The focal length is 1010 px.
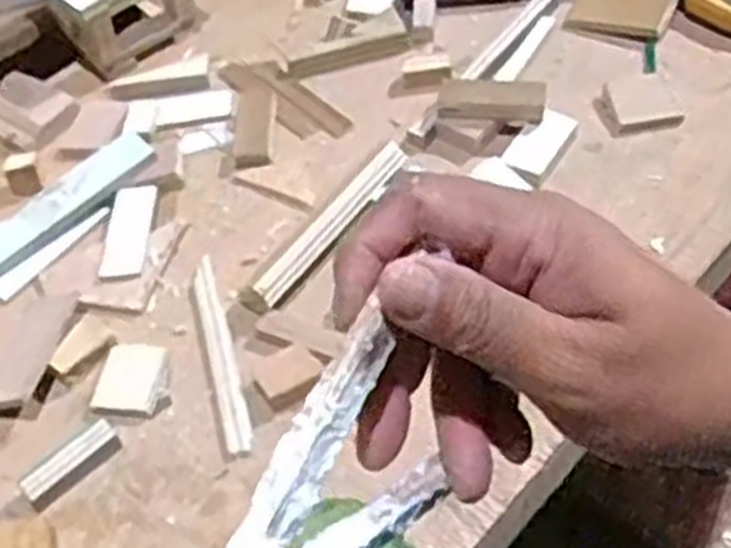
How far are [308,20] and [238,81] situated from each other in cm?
9.6

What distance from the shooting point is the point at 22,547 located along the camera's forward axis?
57.2 cm

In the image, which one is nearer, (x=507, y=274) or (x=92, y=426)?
(x=507, y=274)

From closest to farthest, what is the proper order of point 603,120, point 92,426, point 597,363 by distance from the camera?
point 597,363
point 92,426
point 603,120

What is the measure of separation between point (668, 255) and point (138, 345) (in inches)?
13.82

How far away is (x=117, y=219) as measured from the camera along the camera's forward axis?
0.73 m

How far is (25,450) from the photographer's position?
0.63 metres

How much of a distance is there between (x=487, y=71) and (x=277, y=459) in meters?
0.58

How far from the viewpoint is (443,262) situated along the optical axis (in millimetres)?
265

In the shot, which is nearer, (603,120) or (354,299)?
(354,299)

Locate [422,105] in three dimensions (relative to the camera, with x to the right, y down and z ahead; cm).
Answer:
(4.4, -13.0, 77.1)

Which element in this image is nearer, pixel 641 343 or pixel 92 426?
pixel 641 343

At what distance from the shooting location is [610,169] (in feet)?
2.38

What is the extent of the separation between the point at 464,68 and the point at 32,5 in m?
0.39

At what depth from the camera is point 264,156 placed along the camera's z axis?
30.08 inches

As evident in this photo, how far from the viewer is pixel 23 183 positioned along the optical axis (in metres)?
0.77

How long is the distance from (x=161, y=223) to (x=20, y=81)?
214 millimetres

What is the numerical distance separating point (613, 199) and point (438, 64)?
0.19 m

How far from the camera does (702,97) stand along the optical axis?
75.3 centimetres

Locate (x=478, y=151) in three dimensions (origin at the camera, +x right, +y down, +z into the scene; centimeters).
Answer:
(8.5, -9.2, 74.6)

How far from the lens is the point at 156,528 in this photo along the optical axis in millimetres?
589

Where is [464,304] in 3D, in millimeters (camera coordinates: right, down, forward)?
(26, 7, 261)

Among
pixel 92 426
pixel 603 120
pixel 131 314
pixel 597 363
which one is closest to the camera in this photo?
pixel 597 363
